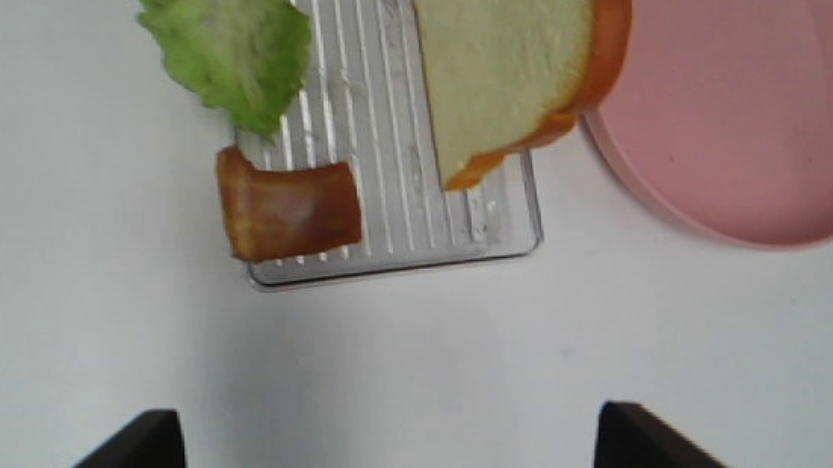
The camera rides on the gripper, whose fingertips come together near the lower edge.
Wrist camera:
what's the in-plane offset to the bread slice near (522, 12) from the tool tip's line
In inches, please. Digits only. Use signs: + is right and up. +2.2, +2.4
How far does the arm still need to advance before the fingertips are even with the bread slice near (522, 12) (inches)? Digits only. 8.3
